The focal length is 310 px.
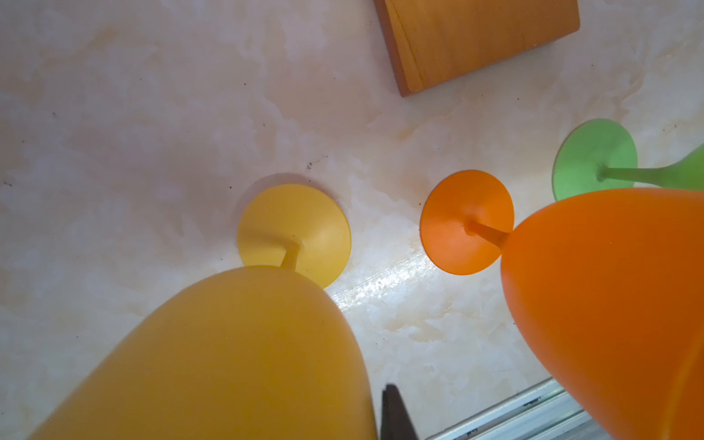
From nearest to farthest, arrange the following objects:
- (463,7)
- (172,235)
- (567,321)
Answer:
1. (567,321)
2. (463,7)
3. (172,235)

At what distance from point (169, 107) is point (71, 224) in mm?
91

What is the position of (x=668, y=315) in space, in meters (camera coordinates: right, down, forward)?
(0.072, 0.020, 0.066)

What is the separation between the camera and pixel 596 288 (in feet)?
0.275

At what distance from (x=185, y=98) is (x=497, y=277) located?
248mm

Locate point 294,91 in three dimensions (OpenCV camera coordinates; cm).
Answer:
(-3.6, -7.6, 20.0)

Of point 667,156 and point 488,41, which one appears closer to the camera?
point 488,41

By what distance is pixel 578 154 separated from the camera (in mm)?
228

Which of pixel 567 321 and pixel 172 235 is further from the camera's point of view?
pixel 172 235

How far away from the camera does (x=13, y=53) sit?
18.1cm

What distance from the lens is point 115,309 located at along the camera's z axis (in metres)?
0.211

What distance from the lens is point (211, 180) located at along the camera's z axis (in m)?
0.204

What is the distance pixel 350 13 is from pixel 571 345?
200mm

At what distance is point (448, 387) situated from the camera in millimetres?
252

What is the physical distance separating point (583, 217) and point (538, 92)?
15.3 centimetres

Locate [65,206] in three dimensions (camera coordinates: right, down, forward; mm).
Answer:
(-174, -8, 197)

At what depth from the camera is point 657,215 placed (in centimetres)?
8.3

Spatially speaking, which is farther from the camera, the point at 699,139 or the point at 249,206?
the point at 699,139

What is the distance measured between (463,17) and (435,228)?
126 millimetres

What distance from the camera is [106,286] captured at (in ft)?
0.683

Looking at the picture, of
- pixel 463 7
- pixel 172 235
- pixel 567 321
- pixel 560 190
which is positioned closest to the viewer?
pixel 567 321

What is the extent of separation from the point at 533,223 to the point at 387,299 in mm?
130

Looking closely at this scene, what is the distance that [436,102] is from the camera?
0.691 ft
